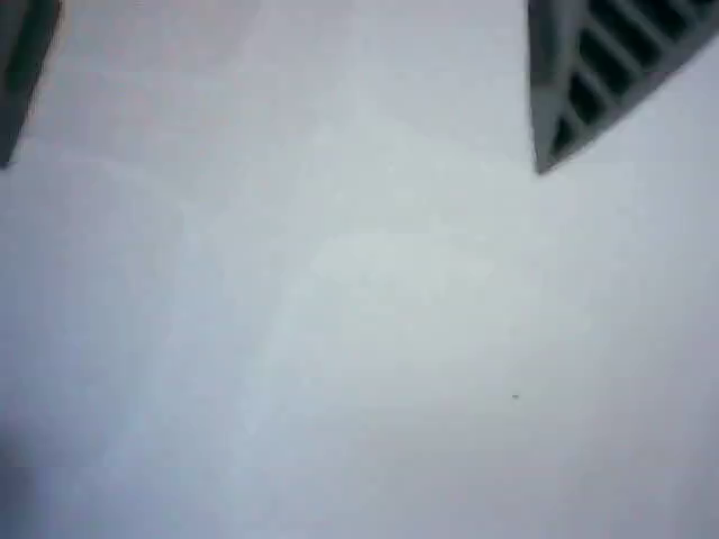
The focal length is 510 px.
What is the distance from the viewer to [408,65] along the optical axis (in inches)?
7.17

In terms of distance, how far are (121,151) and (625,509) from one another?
9.56 inches

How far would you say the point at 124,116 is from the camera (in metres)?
0.184

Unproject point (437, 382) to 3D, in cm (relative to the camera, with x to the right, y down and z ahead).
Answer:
(3.1, 4.4, 20.0)

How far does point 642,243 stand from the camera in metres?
0.192

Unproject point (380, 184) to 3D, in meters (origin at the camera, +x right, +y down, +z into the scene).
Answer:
(0.008, -0.032, 0.188)

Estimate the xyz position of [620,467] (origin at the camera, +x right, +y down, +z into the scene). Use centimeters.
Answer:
(10.6, 8.0, 20.6)

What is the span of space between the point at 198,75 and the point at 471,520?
0.664 ft

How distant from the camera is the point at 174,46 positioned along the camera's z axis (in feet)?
0.591

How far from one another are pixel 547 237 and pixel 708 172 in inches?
2.50

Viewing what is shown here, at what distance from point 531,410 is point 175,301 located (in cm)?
14.5

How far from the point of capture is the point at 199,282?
0.193 meters

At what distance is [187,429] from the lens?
20.2 centimetres

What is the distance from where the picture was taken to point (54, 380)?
198 mm

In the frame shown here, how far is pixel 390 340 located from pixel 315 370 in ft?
0.104

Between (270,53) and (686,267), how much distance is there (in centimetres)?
17.5

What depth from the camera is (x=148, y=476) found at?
0.204m

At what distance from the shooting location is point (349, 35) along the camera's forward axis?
0.181 m
